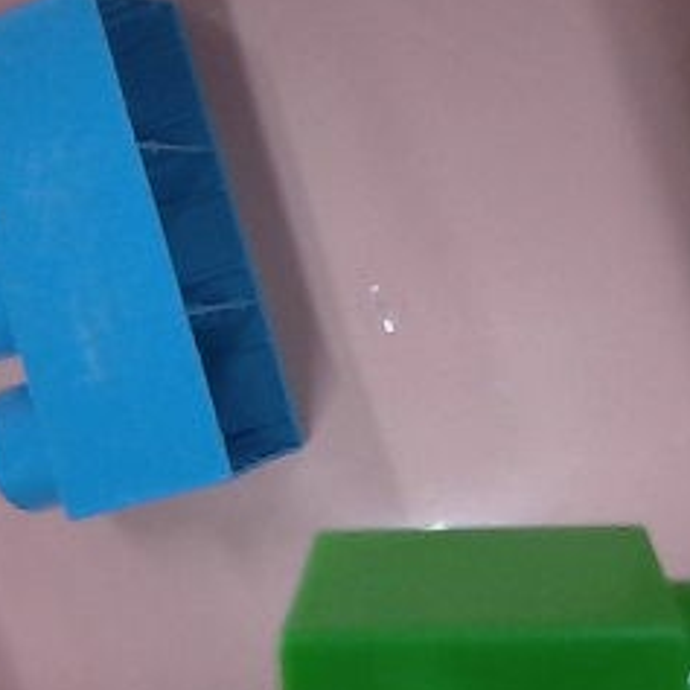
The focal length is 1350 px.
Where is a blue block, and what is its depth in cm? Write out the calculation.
Pixel: (106, 275)
Edge pixels: (14, 12), (157, 495)
Size in pixels = sqrt((157 - 14)^2 + (495 - 12)^2) = 504 px
True size: about 9.3 cm
Distance from the camera = focal length * true size / size in pixels = 1350 * 9.3 / 504 = 24.9 cm
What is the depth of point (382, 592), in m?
0.132
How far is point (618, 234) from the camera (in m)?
0.256
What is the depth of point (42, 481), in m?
0.261
